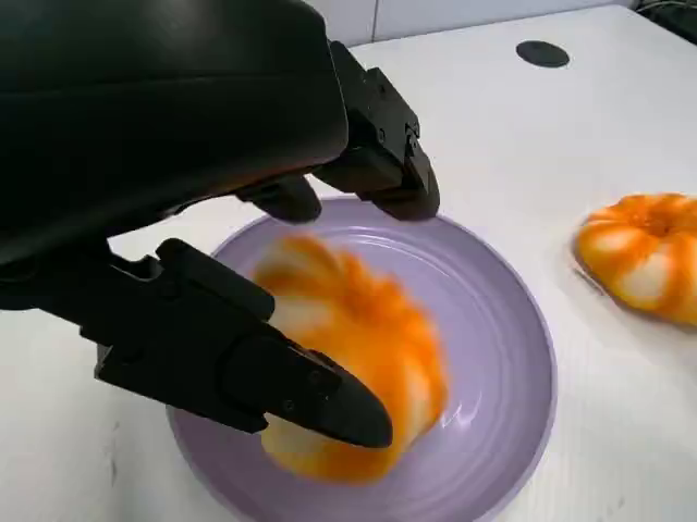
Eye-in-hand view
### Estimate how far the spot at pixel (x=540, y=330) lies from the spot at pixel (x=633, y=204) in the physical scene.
13.6 cm

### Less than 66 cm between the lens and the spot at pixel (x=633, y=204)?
yes

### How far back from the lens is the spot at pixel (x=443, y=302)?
26.3 cm

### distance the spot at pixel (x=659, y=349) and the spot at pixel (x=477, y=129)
21.7 cm

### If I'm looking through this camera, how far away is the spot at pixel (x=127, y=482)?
20.2 cm

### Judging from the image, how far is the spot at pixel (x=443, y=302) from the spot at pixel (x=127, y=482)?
19.1 cm

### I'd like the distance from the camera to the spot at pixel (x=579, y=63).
44.3 cm

